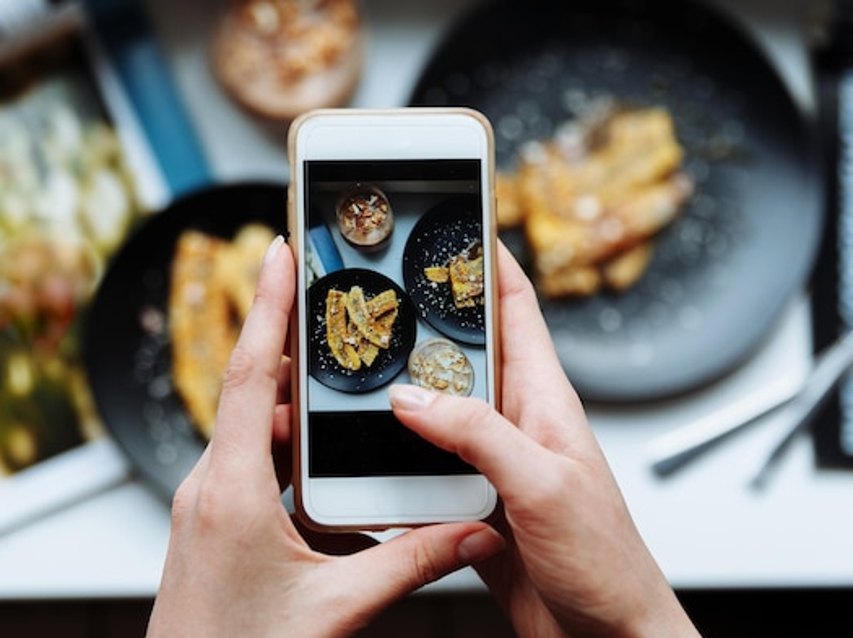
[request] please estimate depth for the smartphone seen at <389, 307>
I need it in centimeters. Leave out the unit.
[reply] 61.5
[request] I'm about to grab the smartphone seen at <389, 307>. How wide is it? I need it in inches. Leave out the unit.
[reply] 3.0
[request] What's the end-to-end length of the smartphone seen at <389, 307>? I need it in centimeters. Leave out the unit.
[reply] 16.3
